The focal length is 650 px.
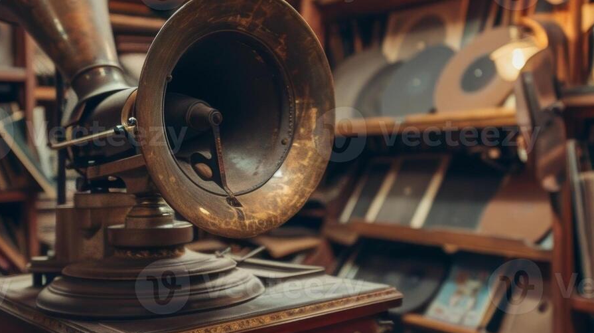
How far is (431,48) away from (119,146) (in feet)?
5.14

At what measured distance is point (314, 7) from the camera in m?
2.56

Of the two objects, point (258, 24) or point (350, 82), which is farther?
point (350, 82)

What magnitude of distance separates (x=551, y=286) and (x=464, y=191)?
1.56 ft

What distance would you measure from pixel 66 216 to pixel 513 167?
4.82 ft

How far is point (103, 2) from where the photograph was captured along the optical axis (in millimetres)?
1268

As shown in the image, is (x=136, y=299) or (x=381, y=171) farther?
(x=381, y=171)

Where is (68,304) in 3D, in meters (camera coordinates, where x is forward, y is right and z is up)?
(1.02, -0.36, -0.22)

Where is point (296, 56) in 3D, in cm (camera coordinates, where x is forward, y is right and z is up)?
(108, 0, 18)

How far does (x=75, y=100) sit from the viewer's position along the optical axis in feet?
4.11

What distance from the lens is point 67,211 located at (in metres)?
1.21

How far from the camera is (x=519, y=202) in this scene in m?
2.01

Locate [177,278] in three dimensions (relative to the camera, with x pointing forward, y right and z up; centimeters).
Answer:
(103, -19, -18)

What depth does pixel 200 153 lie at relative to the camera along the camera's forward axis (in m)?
1.05

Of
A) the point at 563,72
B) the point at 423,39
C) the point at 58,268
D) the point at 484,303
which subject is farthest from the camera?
the point at 423,39

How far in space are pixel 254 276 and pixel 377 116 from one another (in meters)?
1.30

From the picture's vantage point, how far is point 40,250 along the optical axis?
7.09ft

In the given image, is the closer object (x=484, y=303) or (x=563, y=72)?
(x=563, y=72)

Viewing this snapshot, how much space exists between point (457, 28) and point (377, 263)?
906 mm

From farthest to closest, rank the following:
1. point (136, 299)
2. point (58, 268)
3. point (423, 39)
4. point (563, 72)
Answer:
1. point (423, 39)
2. point (563, 72)
3. point (58, 268)
4. point (136, 299)

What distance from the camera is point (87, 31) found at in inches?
47.6

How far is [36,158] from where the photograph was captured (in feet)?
6.84

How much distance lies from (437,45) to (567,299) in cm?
103
